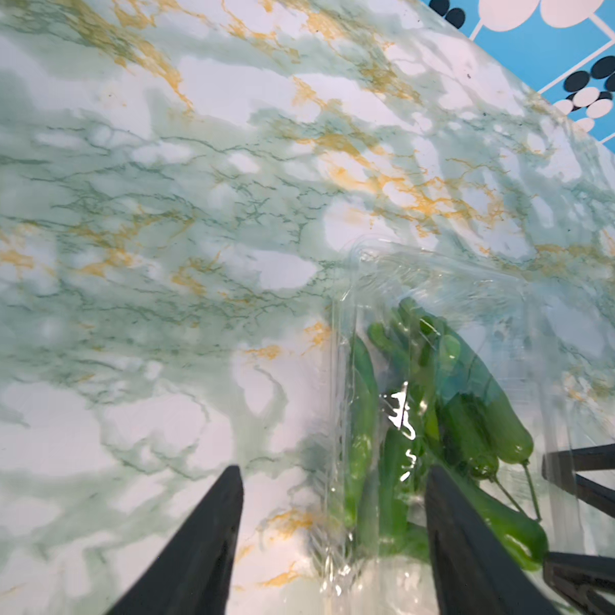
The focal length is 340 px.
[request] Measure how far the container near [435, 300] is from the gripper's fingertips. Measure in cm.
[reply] 18.7 cm.
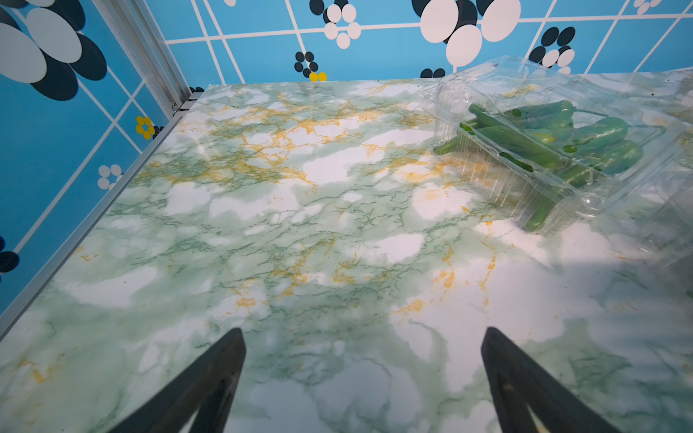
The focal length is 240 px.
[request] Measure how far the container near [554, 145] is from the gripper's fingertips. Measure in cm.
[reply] 20.2 cm.
